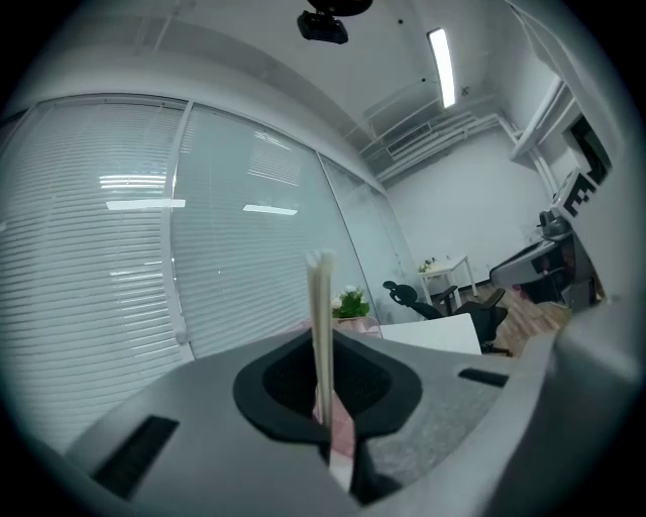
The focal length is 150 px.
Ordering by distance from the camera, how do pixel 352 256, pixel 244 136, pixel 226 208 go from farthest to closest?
pixel 352 256 → pixel 244 136 → pixel 226 208

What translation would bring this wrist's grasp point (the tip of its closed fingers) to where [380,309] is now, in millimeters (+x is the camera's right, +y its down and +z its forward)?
(458, 371, 1033)

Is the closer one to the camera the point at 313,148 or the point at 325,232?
the point at 325,232

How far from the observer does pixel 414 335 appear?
60.7cm

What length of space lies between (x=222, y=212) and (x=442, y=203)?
11.711 feet

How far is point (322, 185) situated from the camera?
1036mm

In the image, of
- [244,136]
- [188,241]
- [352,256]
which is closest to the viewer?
[188,241]

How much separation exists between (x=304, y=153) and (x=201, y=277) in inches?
40.80

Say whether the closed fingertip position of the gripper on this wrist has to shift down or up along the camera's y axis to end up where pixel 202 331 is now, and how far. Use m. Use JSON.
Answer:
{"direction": "down", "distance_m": 0.173}

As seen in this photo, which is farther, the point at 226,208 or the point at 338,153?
the point at 338,153

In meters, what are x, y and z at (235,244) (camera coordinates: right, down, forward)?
(-0.315, -0.043, 0.514)

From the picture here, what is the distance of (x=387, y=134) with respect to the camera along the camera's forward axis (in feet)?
8.442

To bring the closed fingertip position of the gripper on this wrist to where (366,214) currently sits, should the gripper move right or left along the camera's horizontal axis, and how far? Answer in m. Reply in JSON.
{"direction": "right", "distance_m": 0.447}

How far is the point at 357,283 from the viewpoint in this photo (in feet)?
3.301

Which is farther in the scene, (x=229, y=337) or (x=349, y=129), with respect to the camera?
(x=349, y=129)

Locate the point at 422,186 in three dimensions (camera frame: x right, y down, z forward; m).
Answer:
(2.126, -1.492, 2.717)

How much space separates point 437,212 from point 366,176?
1.817m

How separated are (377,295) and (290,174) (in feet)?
3.519

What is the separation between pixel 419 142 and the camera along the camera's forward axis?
2.379 metres

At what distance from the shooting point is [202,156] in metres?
0.471

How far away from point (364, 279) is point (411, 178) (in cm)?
304.2

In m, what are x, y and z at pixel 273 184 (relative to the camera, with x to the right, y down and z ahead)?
(-0.247, -0.368, 0.711)

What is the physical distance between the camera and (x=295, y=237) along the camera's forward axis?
2.377 ft

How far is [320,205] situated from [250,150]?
0.511 meters

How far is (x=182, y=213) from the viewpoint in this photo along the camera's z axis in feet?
1.299

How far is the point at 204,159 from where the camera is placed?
1.565 ft

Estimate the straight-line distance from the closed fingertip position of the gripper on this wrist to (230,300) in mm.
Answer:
472
